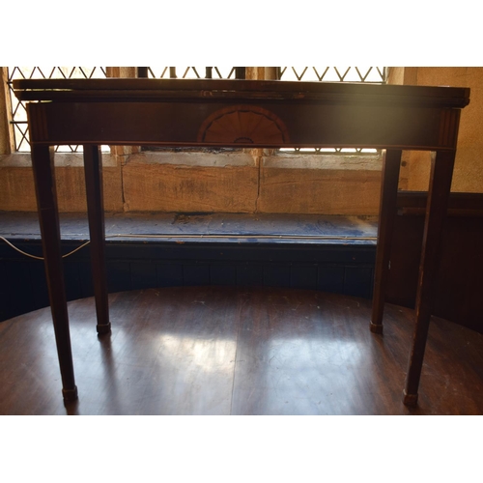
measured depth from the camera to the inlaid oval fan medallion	1.47 metres
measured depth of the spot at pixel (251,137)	1.47 metres
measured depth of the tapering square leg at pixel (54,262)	1.58 metres
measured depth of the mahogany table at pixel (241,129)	1.47 metres
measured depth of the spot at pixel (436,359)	1.84 metres
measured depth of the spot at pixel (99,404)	1.64 metres
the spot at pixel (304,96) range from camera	1.44 metres
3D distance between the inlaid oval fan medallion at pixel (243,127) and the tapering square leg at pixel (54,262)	0.50 metres
